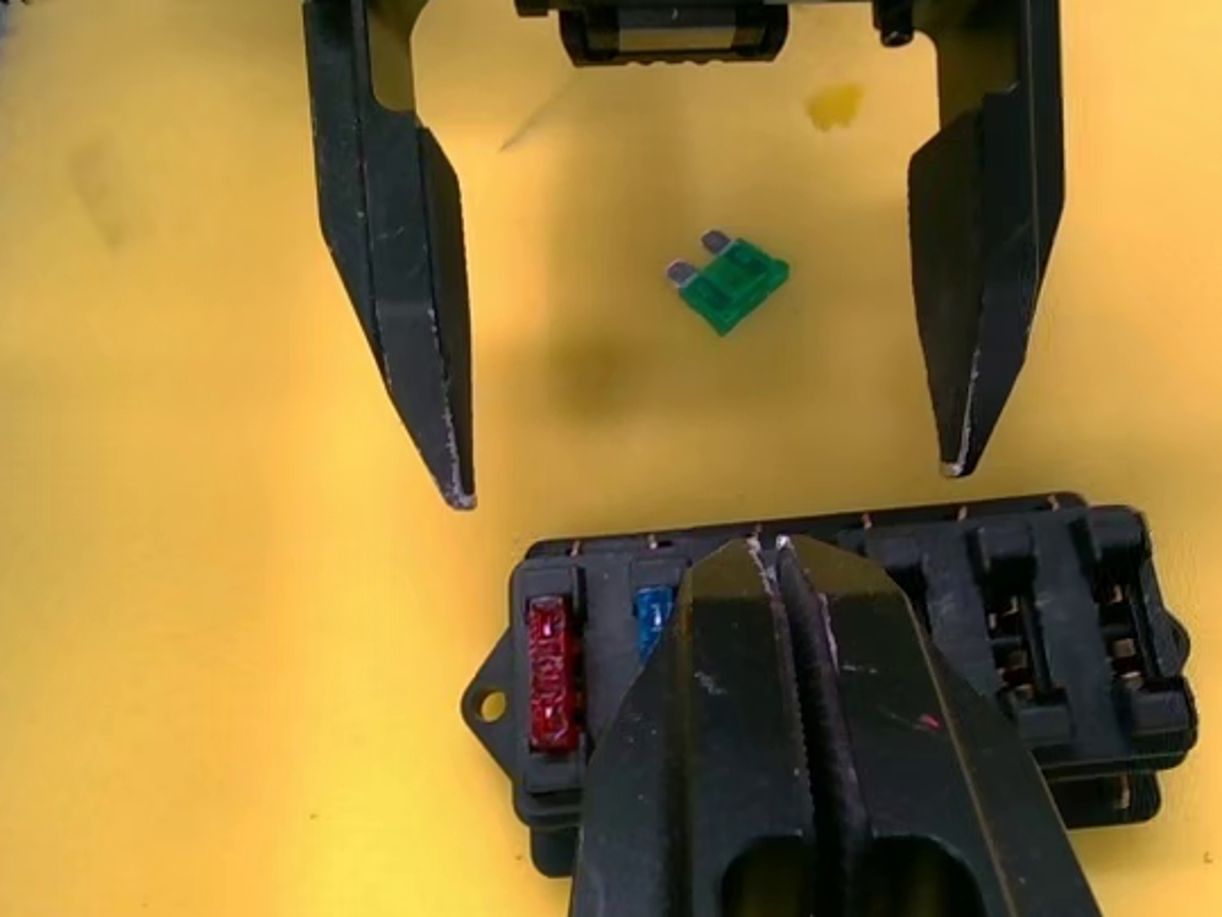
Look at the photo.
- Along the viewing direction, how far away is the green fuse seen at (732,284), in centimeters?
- 16.9cm, roughly.
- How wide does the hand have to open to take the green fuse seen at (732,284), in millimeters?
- It measures about 18mm.
